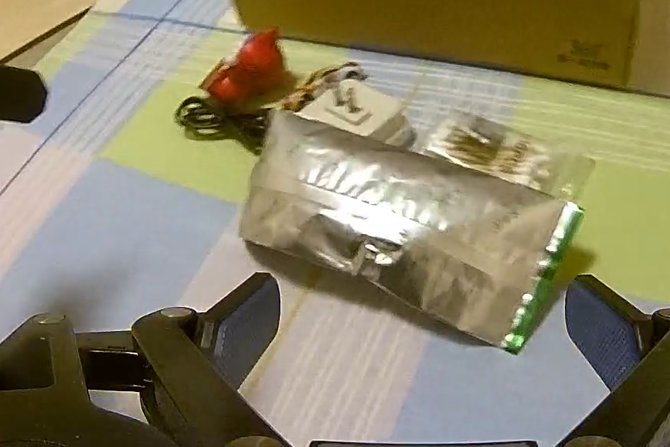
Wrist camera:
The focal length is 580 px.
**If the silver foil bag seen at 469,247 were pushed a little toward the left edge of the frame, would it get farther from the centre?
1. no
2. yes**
1

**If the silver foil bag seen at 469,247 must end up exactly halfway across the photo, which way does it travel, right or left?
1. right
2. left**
2

